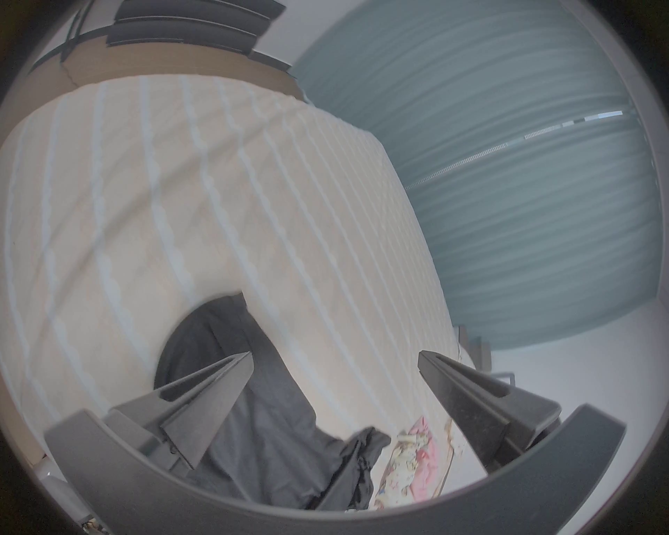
### dist the spot at pixel (x=424, y=141) to the spot at pixel (x=452, y=295)? Give it in cm.
123.5 centimeters

### So how far is the spot at pixel (x=357, y=142) from the spot at pixel (x=301, y=152)? Give it in cm.
41.2 centimeters

### The spot at pixel (x=239, y=332) is how far from the camera? Give it in cm.
18.3 centimeters

### Would the spot at pixel (x=379, y=213) be more than 23 centimeters from the camera in this shot?
Yes

### Pick the farther one: the spot at pixel (x=424, y=141) or the spot at pixel (x=357, y=142).
The spot at pixel (x=424, y=141)

